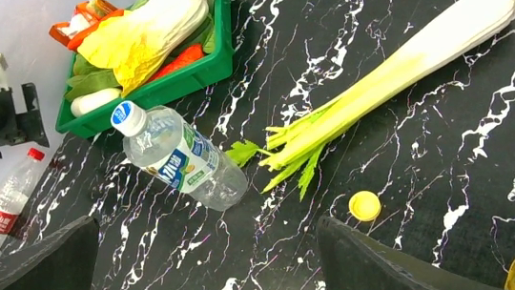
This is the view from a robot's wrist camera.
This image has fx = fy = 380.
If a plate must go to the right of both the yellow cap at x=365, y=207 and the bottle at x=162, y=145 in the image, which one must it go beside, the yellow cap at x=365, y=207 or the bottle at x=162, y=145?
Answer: the yellow cap
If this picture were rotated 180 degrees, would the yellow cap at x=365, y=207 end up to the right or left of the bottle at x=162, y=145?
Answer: left
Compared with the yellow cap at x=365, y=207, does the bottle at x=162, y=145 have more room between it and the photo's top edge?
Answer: no
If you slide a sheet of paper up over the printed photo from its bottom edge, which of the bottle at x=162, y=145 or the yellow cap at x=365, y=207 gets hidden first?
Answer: the yellow cap
